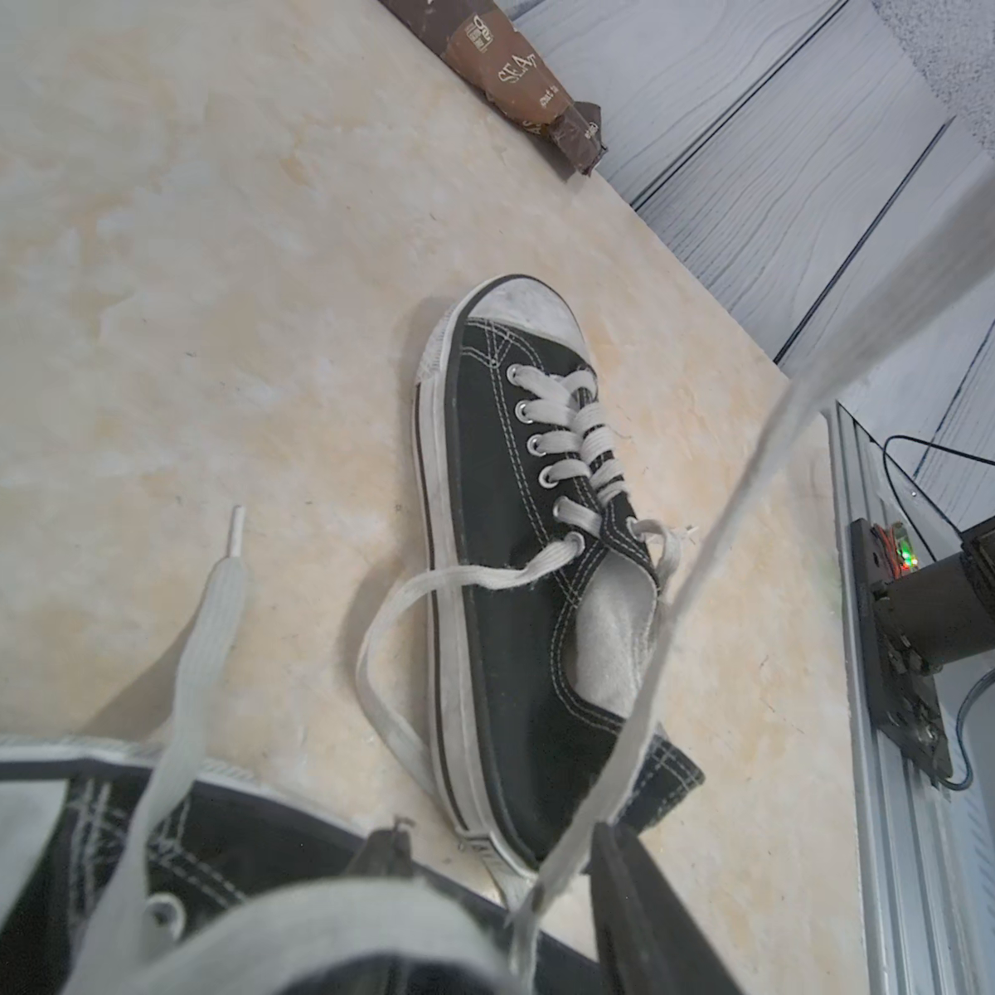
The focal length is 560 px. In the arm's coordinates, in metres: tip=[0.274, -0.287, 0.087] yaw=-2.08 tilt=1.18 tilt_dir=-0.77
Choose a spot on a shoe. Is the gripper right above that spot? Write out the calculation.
Shoe: at (541, 578)
Going straight down, the gripper lands at: (335, 884)
Offset right in the picture ≈ 0.051 m
Offset up in the picture ≈ 0.088 m
Picture right, in the arm's axes = (cos(yaw), sin(yaw)) = (cos(-2.08), sin(-2.08)) = (-0.487, -0.873)
Picture up, in the arm's axes = (-sin(yaw), cos(yaw)) = (0.873, -0.487)
Move = offset right × picture right + offset up × picture up = 0.051 × (-0.487, -0.873) + 0.088 × (0.873, -0.487) = (0.052, -0.087) m
Target = tip + move = (0.274, -0.287) + (0.052, -0.087) = (0.326, -0.374) m
Distance to move = √(0.052² + (-0.087)²) = 0.101 m
Lined up (within 0.02 m)? 0.101 ≥ 0.02, so no
